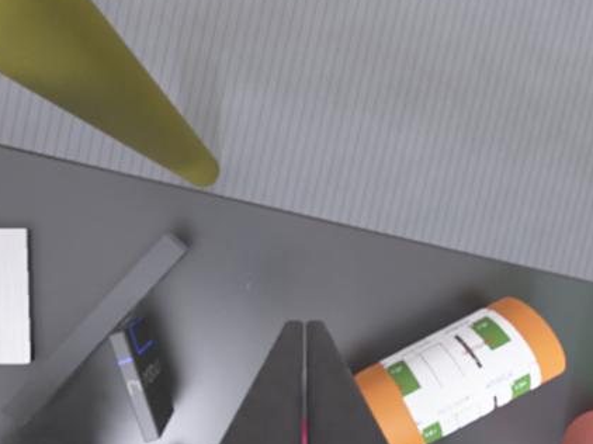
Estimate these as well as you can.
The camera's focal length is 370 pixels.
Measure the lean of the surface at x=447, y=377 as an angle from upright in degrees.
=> 59 deg
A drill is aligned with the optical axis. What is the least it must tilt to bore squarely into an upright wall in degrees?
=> 86 deg
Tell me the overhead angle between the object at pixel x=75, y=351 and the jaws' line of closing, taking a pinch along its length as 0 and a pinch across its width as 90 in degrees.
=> 47 deg
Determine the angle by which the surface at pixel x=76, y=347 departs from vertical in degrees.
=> 90 deg
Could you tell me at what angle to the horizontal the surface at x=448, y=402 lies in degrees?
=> 5 deg
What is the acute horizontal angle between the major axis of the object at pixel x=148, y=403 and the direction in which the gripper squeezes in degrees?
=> 73 deg
